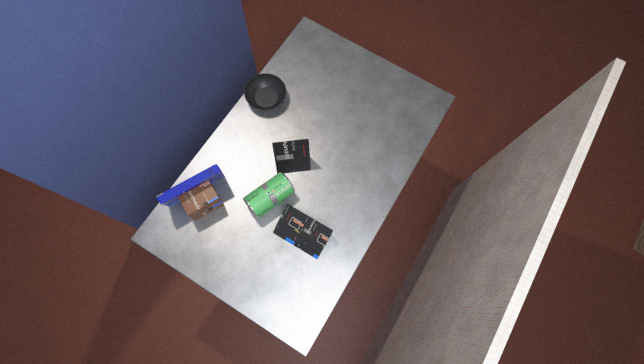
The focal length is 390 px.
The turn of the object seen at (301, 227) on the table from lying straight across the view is 30 degrees.
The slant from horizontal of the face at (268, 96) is 0 degrees.
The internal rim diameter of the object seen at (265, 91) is 4.5 inches.
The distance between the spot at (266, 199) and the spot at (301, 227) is 4.4 inches.
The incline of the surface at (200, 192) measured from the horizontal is 0 degrees.
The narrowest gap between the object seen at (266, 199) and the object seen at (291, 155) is 0.7 inches.
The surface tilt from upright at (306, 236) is 53 degrees.
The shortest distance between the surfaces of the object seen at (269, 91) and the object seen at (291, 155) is 5.3 inches.
